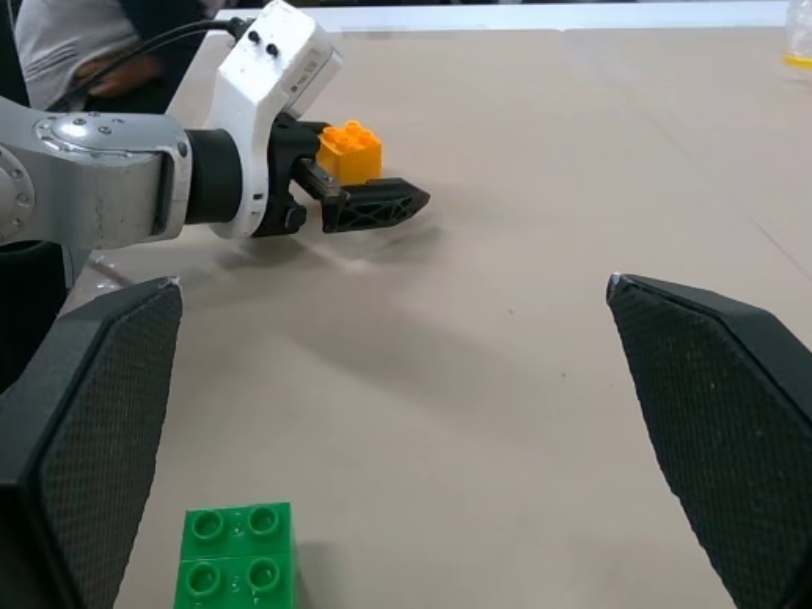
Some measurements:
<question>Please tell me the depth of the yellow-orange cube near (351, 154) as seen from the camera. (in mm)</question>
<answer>Roughly 320 millimetres</answer>
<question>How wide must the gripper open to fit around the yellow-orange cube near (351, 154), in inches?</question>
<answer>Roughly 1.3 inches</answer>
